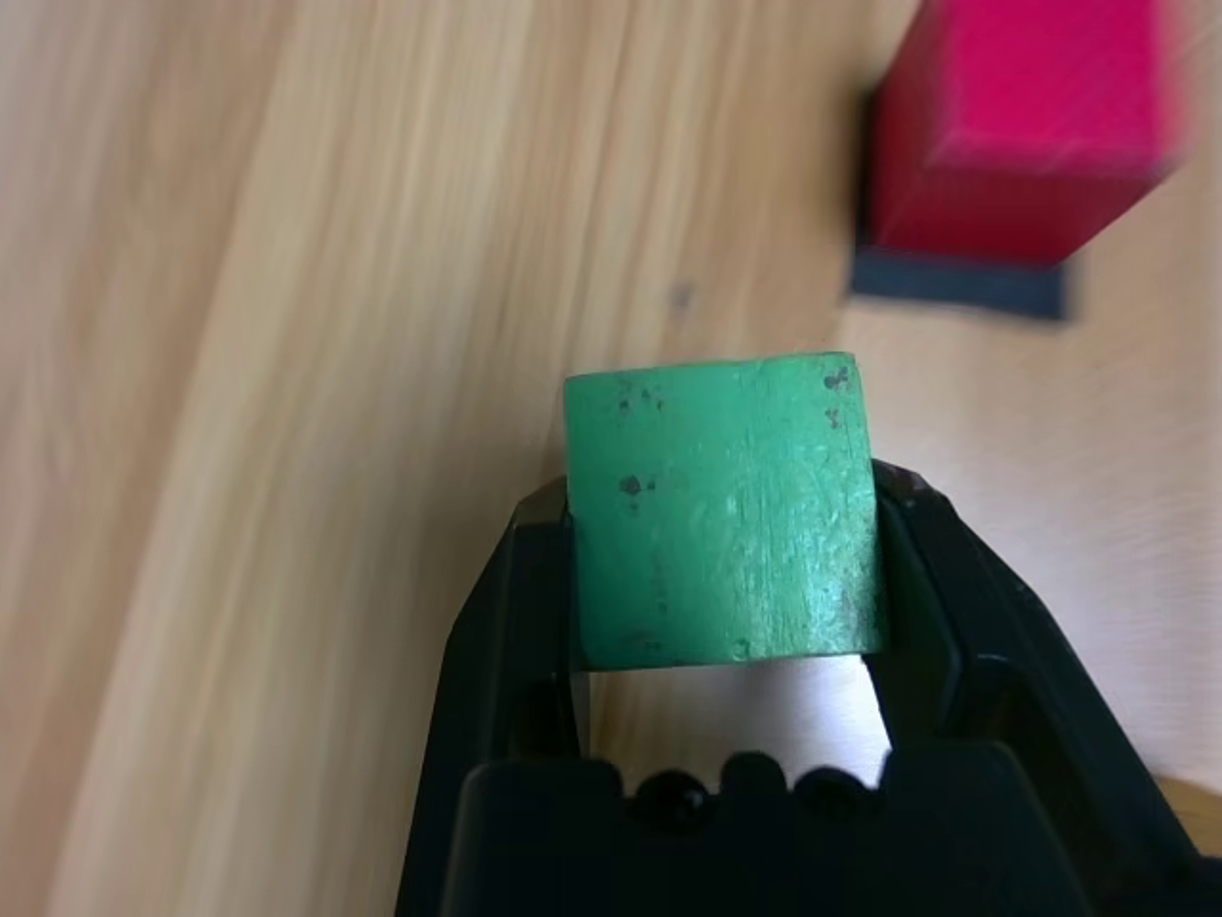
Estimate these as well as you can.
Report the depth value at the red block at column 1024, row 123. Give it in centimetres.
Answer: Roughly 13.0 centimetres.
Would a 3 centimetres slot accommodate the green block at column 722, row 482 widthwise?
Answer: no
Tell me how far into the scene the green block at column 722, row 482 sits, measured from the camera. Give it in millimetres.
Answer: It's 101 millimetres away.
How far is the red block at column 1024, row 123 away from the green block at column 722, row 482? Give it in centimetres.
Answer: Straight line: 8.9 centimetres.
